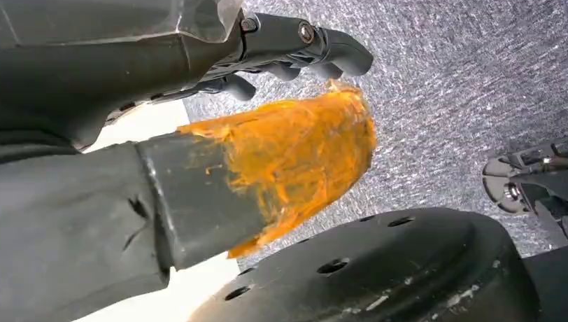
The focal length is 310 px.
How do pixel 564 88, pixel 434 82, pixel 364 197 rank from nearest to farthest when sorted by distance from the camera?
pixel 564 88 < pixel 434 82 < pixel 364 197

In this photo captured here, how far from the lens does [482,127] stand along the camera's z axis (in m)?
0.403

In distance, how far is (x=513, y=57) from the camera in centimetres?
36.4

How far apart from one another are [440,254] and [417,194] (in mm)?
470

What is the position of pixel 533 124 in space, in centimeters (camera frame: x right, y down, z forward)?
(30.2, -4.4, 36.2)

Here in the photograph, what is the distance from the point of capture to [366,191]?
564 mm

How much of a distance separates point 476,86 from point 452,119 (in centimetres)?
5.2

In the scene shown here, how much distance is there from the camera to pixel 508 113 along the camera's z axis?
14.87 inches

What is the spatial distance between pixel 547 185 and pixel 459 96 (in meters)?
0.213

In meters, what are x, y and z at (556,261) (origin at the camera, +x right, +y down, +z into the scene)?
(0.103, 0.038, 0.112)

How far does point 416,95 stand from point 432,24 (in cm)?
10.0

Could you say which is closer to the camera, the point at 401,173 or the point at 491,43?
the point at 491,43

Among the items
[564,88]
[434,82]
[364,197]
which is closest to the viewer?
[564,88]

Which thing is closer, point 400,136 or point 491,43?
point 491,43

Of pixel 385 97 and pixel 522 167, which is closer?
pixel 522 167

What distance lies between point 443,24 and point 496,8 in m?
0.062

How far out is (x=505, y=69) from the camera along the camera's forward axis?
1.218 feet

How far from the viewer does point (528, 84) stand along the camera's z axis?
35.8 cm

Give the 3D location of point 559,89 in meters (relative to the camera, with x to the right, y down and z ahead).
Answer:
(0.312, -0.081, 0.340)

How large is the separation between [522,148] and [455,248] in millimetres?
410

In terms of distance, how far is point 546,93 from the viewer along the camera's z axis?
0.348 metres

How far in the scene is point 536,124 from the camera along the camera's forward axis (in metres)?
0.360

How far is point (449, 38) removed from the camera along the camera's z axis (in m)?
0.410
